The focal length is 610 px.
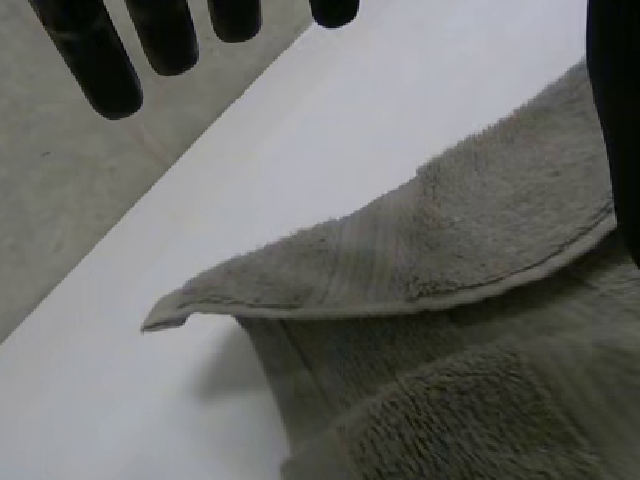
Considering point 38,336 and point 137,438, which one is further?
point 38,336

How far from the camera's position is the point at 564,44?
289mm

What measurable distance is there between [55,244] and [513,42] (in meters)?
0.43

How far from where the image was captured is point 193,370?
292 mm

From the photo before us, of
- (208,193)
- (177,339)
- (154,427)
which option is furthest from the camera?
(208,193)

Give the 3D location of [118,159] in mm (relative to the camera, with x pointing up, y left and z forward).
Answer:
(77, 190, 584)

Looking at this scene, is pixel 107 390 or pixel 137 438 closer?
pixel 137 438

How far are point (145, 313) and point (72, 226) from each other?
0.742ft

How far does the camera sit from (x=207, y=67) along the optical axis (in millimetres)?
629

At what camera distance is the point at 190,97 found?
0.62 metres

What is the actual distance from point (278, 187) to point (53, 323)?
228 millimetres

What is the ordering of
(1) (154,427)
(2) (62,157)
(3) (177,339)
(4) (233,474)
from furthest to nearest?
(2) (62,157) → (3) (177,339) → (1) (154,427) → (4) (233,474)

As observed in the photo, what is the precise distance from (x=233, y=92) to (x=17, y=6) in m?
0.21

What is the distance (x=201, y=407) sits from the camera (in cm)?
26.7

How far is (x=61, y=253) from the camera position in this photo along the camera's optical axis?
56.1 cm

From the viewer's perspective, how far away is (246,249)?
1.155ft

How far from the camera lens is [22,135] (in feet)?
1.76

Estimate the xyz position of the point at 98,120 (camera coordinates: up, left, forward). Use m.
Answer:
(0.111, 0.205, 0.572)

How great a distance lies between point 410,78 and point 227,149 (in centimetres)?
19.9

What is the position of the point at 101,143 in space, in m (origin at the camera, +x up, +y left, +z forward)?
(0.090, 0.203, 0.575)

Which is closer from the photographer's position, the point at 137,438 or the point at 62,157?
the point at 137,438

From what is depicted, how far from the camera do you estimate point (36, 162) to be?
0.54 metres

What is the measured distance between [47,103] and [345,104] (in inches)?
11.45
